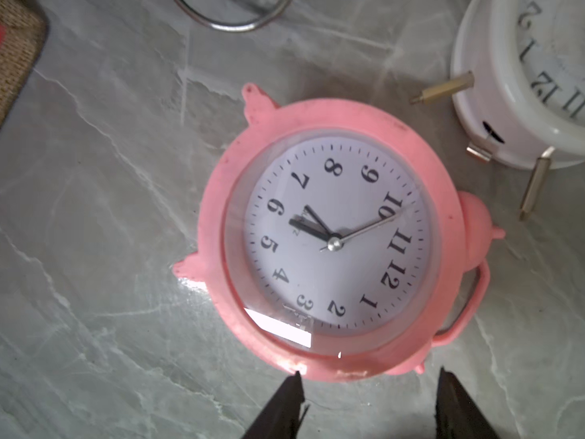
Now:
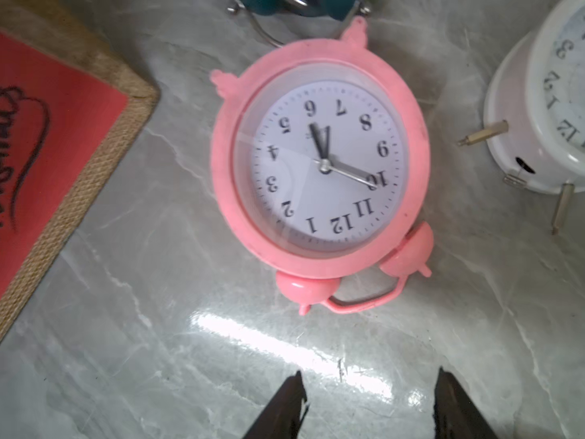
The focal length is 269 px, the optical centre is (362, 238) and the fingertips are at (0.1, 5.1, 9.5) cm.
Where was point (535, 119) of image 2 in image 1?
[503, 77]
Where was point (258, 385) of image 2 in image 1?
[191, 372]
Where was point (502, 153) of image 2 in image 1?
[468, 114]
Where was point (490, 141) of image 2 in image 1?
[455, 97]
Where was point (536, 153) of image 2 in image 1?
[505, 120]
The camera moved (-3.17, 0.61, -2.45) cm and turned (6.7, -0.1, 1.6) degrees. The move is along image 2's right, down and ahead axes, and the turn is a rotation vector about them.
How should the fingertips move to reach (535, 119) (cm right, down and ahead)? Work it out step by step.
In image 1: (503, 77)
Lens distortion: small
Corrected for the turn = (503, 77) rotated by (-6.7, 0.1, -1.6) degrees = (491, 113)
Disparity in x = 491 − 535 = -44 px
Pixels from centre = 491 − 362 = 129 px
Depth = (focal length × move right − pixels from centre × move ahead) / disparity = (269 × (-3.17) − 129 × (-2.45)) / (-44) = (-852.73 − (-316.05)) / (-44) = -536.68 / (-44) = 12.2 cm
Right of the camera ≈ 7.9 cm
Down from the camera ≈ -5.0 cm
Offset = (right, down, depth) − fingertips = (7.9, -5.0, 12.2) − (0.1, 5.1, 9.5) = (7.8, -10.1, 2.7) cm
Between the fingers? no
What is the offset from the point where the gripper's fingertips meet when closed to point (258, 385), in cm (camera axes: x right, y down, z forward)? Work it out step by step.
In image 1: (191, 372)
Lens distortion: small
Corrected for the turn = (191, 372) rotated by (-6.7, 0.1, -1.6) degrees = (184, 419)
Disparity in x = 184 − 258 = -74 px
Pixels from centre = 184 − 362 = -178 px
Depth = (focal length × move right − pixels from centre × move ahead) / disparity = (269 × (-3.17) − (-178) × (-2.45)) / (-74) = (-852.73 − 436.1) / (-74) = -1288.83 / (-74) = 17.4 cm
Right of the camera ≈ -6.8 cm
Down from the camera ≈ 8.9 cm
Offset = (right, down, depth) − fingertips = (-6.8, 8.9, 17.4) − (0.1, 5.1, 9.5) = (-6.9, 3.8, 7.9) cm
Between the fingers? no
